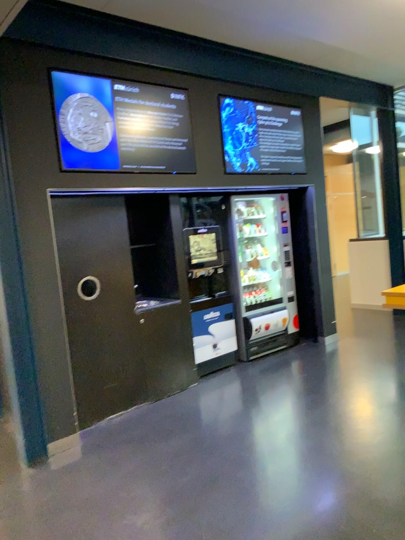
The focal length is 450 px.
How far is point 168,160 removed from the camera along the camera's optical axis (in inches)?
153

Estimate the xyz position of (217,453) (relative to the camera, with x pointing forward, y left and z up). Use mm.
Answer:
(2951, -103, -1247)

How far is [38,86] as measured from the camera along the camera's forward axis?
3129mm

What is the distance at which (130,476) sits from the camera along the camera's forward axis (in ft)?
9.09

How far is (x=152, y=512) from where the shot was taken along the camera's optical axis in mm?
2404

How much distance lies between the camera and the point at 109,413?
3715mm

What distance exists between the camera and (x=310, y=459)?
2.75 m

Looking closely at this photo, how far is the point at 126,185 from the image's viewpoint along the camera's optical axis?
11.8 ft

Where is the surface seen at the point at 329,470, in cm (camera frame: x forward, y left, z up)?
(262, -75, -121)

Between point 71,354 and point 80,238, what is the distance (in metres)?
0.91

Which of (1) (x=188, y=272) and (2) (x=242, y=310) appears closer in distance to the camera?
(1) (x=188, y=272)

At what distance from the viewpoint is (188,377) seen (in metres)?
4.28

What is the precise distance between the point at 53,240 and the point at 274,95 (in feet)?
9.32

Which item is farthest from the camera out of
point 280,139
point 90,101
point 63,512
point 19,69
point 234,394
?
point 280,139

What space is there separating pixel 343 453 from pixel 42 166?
109 inches

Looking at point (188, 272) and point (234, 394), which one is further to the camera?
point (188, 272)

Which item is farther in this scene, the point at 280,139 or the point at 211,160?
the point at 280,139

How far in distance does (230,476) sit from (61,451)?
1248 mm

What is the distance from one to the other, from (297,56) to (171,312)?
285cm

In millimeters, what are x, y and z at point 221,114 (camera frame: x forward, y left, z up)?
(4277, -190, 1433)

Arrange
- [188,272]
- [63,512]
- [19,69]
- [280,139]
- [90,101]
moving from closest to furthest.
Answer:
1. [63,512]
2. [19,69]
3. [90,101]
4. [188,272]
5. [280,139]

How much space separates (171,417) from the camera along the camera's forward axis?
11.9ft

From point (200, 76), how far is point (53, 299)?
244cm
